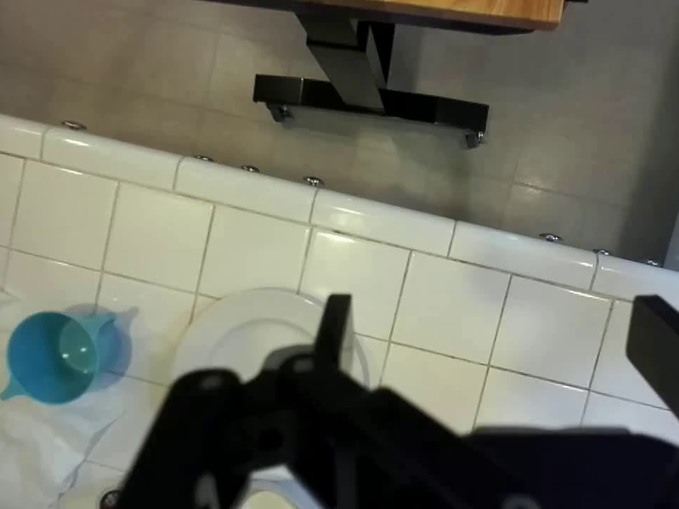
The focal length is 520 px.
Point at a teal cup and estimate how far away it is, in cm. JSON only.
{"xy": [48, 353], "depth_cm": 56.9}
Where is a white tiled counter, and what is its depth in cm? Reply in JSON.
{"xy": [160, 233], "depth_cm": 57.9}
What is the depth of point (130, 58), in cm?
154.0
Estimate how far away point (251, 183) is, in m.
0.569
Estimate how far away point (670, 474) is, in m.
0.076
